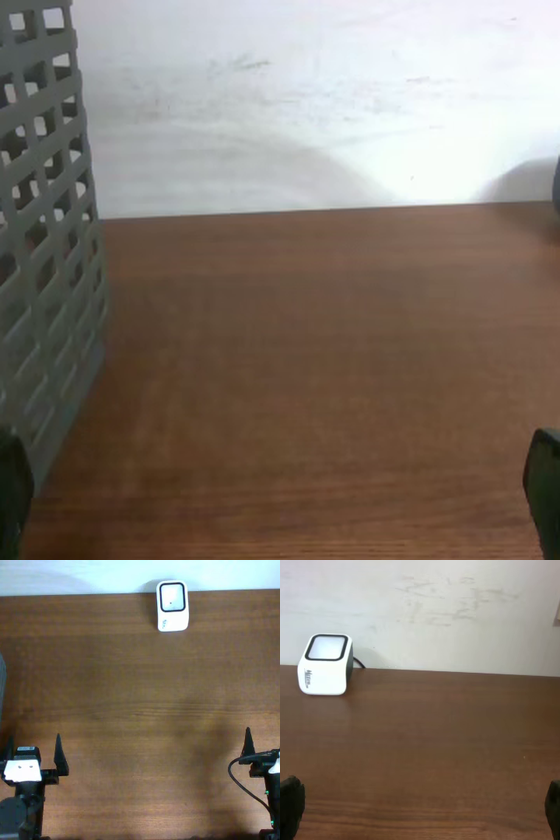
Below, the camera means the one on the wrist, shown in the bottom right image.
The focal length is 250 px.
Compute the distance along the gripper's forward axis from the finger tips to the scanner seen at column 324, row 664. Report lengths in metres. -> Roughly 0.385 metres.
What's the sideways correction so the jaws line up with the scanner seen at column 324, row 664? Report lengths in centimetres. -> Left 19.1 centimetres.
